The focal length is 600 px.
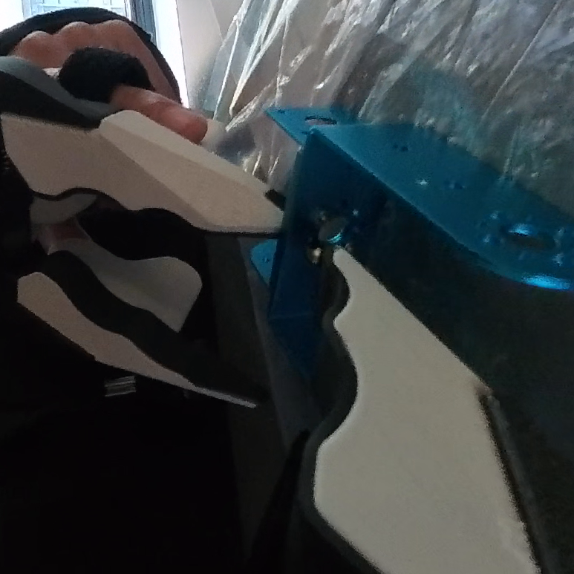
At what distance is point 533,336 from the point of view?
0.408 feet

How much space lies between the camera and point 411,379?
9.8cm

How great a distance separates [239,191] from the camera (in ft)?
0.530

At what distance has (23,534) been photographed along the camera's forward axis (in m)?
0.231

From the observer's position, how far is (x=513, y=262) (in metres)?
0.106

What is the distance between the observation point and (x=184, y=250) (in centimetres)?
26.1

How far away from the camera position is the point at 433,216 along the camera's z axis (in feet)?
0.367

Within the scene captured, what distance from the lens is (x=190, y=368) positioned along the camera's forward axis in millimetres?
196

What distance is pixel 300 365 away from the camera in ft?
0.532
